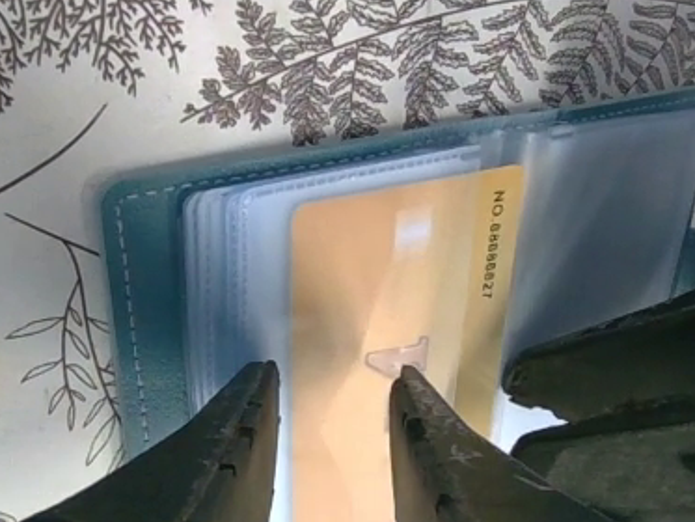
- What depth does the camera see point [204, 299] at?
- 14.0cm
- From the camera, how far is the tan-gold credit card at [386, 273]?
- 15.8cm
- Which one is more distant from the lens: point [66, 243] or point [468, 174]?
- point [468, 174]
